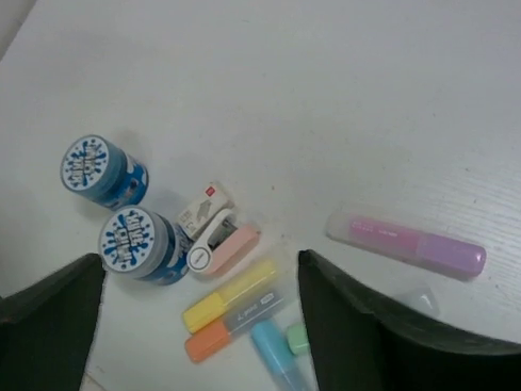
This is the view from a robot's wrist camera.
Q1. How about the purple highlighter seen at (405, 243), does it exceed 1 centimetre across?
A1. Yes.

Q2. what is distance of the purple highlighter seen at (405, 243) to the camera
(Unit: centimetres)
A2. 33.9 centimetres.

Q3. What's the straight distance from the pink stapler seen at (224, 252) over to the purple highlighter seen at (405, 243)? (Unit: centimetres)
A3. 15.2 centimetres.

